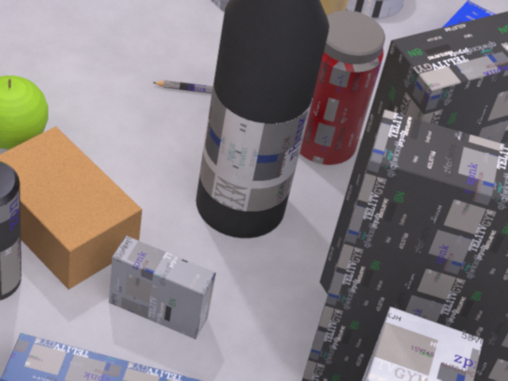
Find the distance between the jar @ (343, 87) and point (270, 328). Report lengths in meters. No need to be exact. Roughly 0.24 m.
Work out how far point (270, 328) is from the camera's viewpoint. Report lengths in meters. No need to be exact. Roughly 1.04 m.
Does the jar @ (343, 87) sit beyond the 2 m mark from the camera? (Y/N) N.
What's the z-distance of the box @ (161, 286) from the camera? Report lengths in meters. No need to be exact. Roughly 0.99 m.
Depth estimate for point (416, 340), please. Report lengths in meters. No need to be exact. Roughly 0.82 m.
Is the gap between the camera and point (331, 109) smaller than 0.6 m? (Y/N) N.
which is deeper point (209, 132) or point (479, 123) Point (209, 132).
